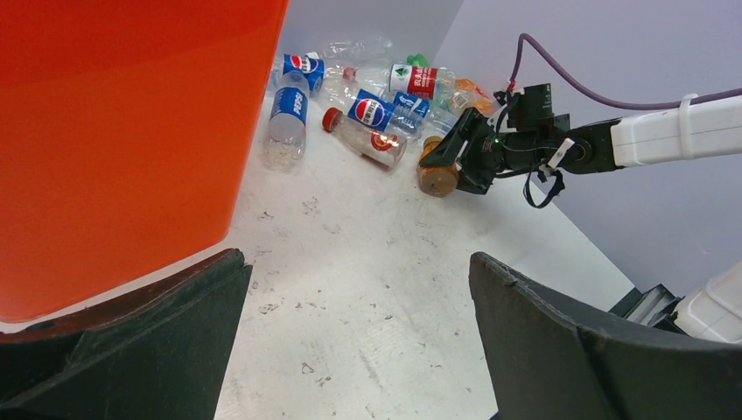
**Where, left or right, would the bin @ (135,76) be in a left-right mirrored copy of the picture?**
right

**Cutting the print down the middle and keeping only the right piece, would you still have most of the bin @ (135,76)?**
no

